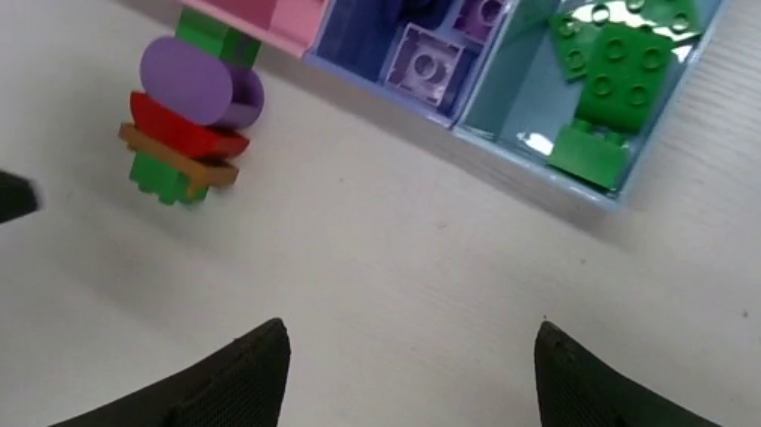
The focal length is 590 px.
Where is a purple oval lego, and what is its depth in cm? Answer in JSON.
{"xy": [212, 92], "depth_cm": 32.2}
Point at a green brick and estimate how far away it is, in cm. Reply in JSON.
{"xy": [198, 29], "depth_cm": 32.0}
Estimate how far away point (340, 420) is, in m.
0.36
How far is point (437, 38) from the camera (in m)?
0.29
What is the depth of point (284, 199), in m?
0.35
